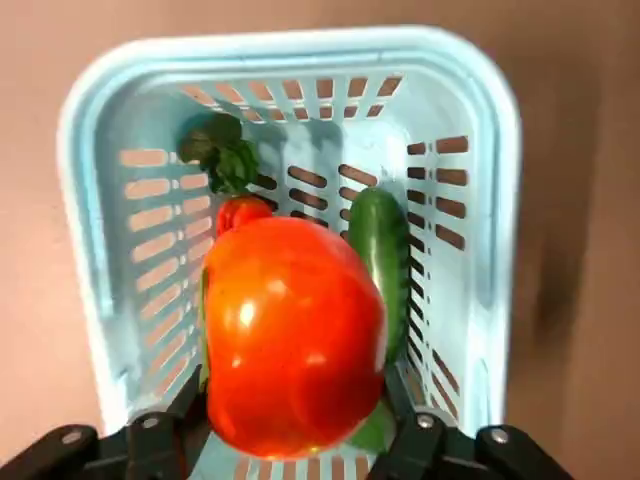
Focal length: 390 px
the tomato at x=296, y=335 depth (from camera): 4.7 inches.
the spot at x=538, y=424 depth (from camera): 14.2 inches.
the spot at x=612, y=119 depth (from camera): 11.9 inches.
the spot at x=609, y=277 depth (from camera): 13.0 inches.
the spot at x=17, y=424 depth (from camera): 14.6 inches.
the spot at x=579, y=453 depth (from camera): 14.5 inches.
